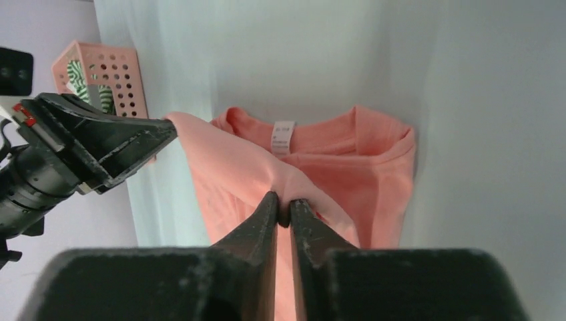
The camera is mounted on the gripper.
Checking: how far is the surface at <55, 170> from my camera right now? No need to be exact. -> 26 cm
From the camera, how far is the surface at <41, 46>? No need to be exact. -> 59 cm
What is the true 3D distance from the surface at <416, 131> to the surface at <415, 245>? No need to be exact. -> 8 cm
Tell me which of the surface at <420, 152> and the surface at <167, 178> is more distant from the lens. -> The surface at <167, 178>
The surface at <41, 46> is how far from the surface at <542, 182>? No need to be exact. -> 82 cm
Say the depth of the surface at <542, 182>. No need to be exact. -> 14 cm
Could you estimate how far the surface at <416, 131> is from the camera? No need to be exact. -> 17 cm
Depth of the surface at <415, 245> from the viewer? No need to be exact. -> 19 cm
